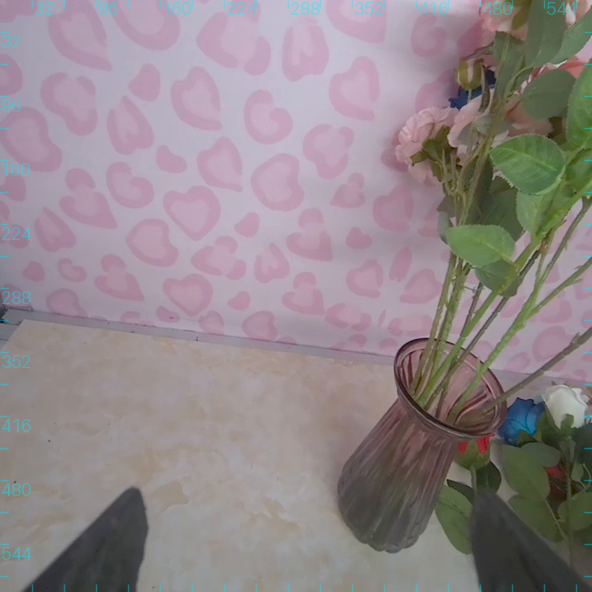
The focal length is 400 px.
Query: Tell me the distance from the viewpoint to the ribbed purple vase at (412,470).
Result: The camera is 0.365 m from the ribbed purple vase at (412,470).
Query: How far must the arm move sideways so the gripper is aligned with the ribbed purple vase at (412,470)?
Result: Something like 0.102 m to the right.
